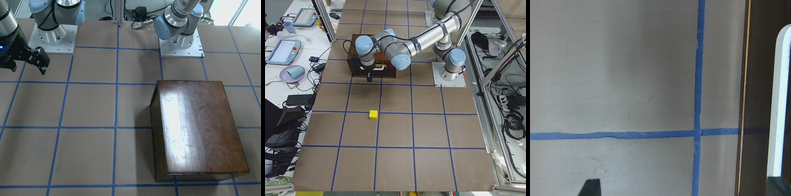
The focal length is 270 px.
Between pixel (x=766, y=4) and pixel (x=672, y=100), the one that comes first in depth is pixel (x=766, y=4).
The distance from the white handle located at (x=780, y=103) to pixel (x=655, y=133) is 7.7 inches.
Judging by eye, pixel (x=597, y=107) is 14.9 inches from the camera.
The estimated depth of the white handle located at (x=780, y=103) from the camera is 9.6 inches.
